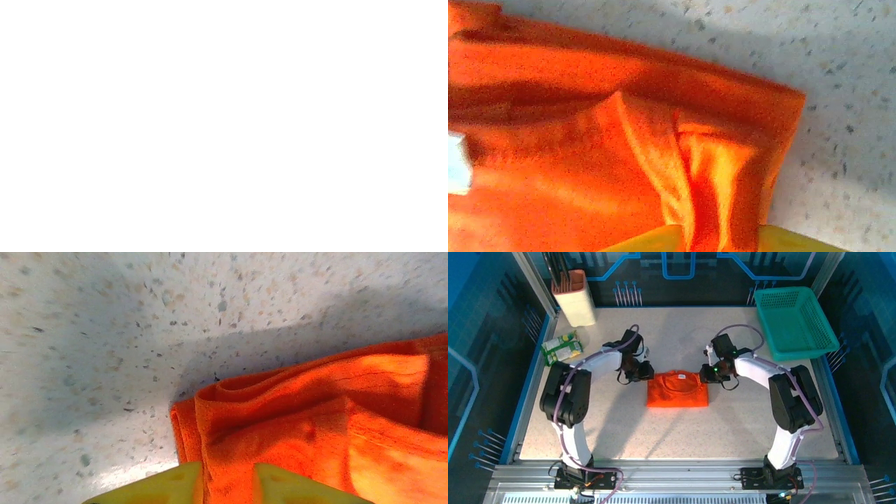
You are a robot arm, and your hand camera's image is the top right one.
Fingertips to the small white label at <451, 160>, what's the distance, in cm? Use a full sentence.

The separation between the fingertips and the small white label at <451, 160> measures 8.0 centimeters.

